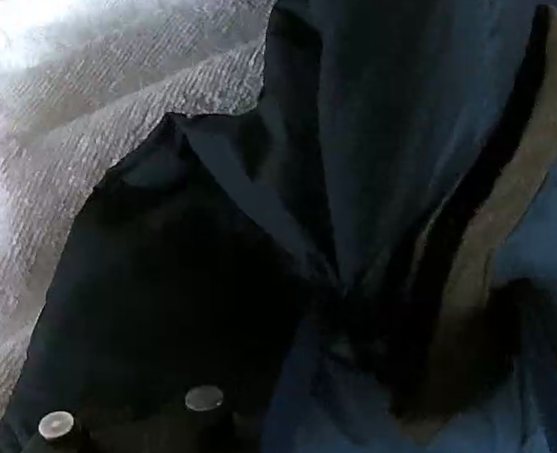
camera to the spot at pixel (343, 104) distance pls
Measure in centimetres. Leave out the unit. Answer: 9.2
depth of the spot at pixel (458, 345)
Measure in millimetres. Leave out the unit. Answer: 103
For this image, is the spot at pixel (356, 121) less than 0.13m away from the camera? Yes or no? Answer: Yes
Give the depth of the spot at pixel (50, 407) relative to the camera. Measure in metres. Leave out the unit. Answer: 0.104
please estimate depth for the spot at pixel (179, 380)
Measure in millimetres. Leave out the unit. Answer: 106
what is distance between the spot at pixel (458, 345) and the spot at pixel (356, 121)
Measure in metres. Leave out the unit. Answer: 0.053
